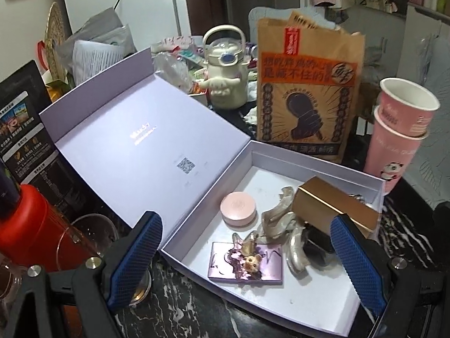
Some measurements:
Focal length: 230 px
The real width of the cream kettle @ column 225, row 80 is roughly 0.089m.
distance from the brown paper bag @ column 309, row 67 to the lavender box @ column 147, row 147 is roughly 0.249m
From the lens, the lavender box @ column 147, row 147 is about 0.306m away.
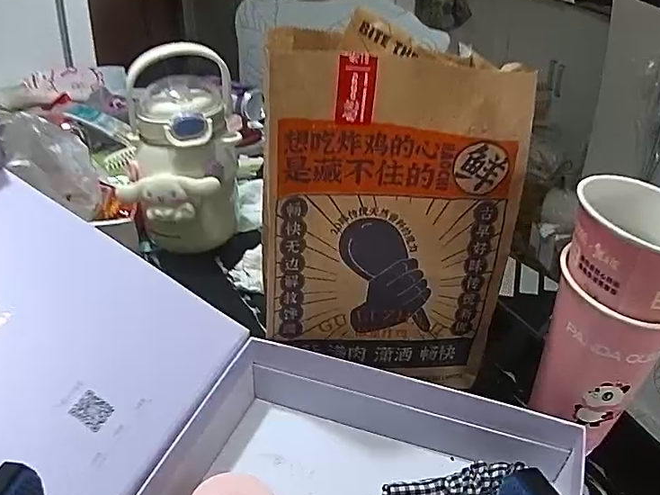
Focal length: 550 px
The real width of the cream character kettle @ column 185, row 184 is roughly 0.086m.
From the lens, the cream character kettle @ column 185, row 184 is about 0.466m away.
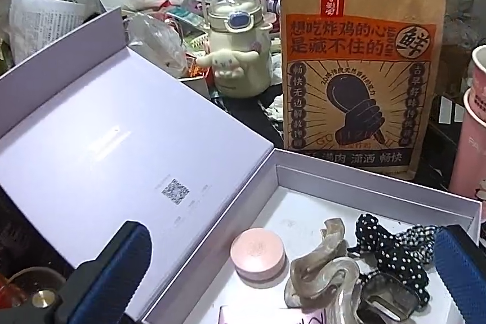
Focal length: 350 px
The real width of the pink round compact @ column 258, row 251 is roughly 0.049m.
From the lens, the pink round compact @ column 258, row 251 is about 0.303m away.
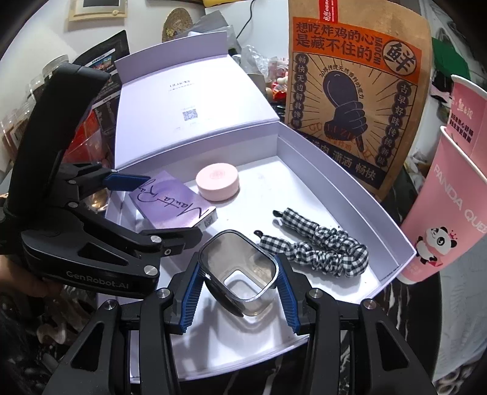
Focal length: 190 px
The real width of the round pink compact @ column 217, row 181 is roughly 0.047m.
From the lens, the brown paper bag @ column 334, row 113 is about 0.167m away.
